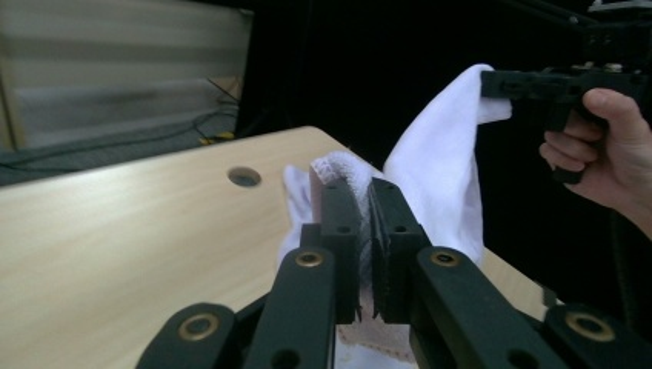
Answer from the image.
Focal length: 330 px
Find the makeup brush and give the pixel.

I can't tell, because I don't see any makeup brush.

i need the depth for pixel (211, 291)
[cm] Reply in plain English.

Around 32.9 centimetres.

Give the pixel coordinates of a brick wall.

I can't find the brick wall in this picture.

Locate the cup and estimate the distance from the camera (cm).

I can't spot any cup.

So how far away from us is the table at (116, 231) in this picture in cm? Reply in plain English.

It's about 34.6 centimetres away.

